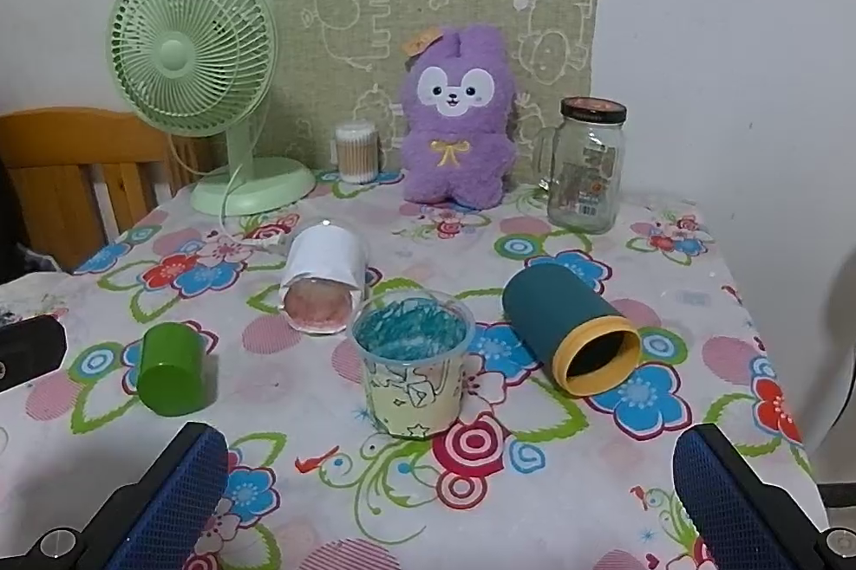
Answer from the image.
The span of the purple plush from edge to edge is 12.4 centimeters.
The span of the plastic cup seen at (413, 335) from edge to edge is 6.1 centimeters.
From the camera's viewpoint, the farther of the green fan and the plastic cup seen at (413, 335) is the green fan.
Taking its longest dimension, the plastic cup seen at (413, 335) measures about 9.7 centimeters.
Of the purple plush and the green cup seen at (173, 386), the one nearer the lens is the green cup.
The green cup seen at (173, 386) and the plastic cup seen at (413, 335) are 17.3 centimeters apart.
